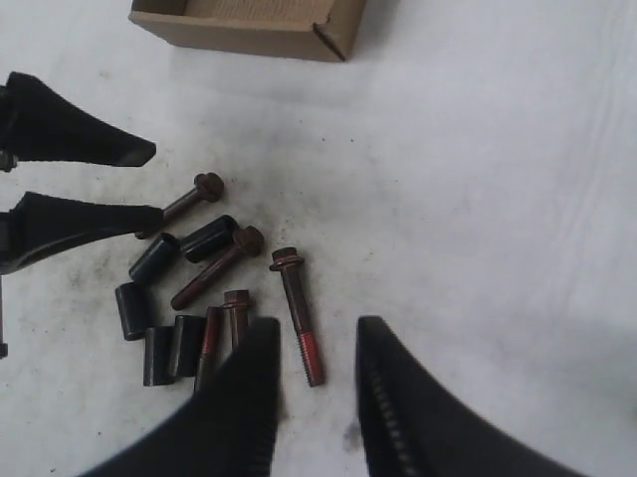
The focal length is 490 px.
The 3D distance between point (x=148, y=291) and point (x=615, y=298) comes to 264 mm.
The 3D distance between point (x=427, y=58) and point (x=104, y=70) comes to 262 mm.
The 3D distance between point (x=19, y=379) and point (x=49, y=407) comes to 40 mm.
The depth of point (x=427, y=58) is 269 mm.
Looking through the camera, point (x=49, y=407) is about 339 mm away.
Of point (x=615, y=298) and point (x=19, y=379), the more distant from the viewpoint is point (x=19, y=379).
